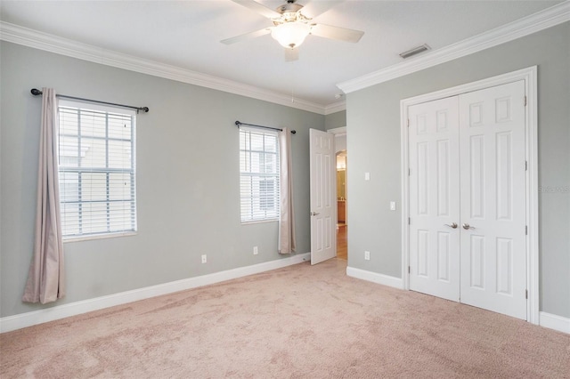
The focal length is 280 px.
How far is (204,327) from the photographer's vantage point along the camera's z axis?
275cm

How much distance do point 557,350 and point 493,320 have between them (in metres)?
0.53

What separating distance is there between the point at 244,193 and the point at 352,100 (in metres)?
2.17

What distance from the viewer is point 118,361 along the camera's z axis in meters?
2.23

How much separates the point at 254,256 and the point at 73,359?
8.40 ft

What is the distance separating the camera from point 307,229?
17.3ft

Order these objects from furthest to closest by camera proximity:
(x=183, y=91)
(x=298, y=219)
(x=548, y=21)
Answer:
(x=298, y=219) > (x=183, y=91) > (x=548, y=21)

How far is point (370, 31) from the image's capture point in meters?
2.82

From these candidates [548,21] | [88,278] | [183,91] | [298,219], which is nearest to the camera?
[548,21]

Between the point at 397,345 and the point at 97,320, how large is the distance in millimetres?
2907

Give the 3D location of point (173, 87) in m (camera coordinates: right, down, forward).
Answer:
(-1.47, -1.34, 3.74)

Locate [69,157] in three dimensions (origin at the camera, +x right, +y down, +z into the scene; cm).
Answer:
(-230, -35, 305)

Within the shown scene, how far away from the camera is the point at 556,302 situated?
8.55 feet

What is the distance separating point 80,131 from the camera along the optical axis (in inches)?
123

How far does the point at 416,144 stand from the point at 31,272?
4.42 metres

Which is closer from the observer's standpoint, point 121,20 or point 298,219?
point 121,20

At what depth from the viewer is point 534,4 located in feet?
7.97

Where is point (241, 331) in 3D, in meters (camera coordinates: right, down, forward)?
(-0.41, 1.33, 2.67)

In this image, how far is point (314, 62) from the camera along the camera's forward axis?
3.54 metres

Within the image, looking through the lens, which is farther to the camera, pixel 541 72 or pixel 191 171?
pixel 191 171

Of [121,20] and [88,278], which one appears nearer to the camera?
[121,20]

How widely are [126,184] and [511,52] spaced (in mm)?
4405

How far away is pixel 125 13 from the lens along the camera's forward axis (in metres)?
2.51
